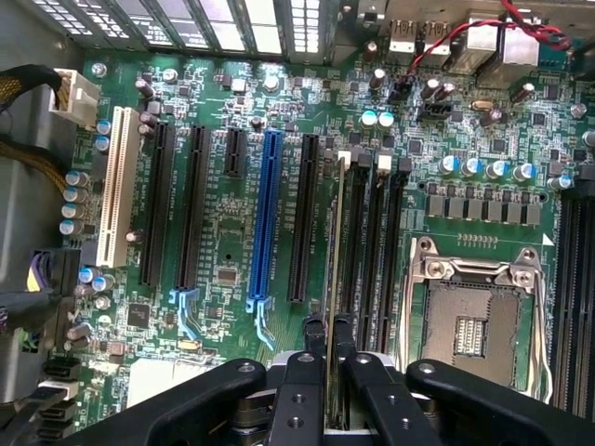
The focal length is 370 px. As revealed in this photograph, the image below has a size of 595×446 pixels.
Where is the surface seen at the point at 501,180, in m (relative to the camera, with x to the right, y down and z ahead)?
(0.113, -0.026, 0.200)

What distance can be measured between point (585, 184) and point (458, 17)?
0.351ft

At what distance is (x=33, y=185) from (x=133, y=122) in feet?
0.201

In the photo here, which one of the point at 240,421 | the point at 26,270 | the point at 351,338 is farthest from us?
the point at 26,270

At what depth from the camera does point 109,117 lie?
20.8cm

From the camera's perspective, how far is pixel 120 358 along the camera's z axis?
204 millimetres

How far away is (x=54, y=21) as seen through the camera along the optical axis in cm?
18.6

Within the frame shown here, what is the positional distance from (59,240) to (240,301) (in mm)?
109

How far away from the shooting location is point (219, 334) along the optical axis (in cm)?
20.3

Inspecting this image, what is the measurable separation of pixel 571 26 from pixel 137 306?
0.270 m

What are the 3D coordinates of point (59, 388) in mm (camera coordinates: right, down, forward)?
(-128, 87, 195)

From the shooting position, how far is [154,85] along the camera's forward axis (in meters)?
0.209

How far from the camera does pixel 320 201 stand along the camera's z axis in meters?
0.203

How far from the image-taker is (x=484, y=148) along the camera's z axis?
0.660 feet

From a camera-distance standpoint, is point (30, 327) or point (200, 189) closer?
point (30, 327)

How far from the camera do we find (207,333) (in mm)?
203

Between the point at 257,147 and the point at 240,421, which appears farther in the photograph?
the point at 257,147
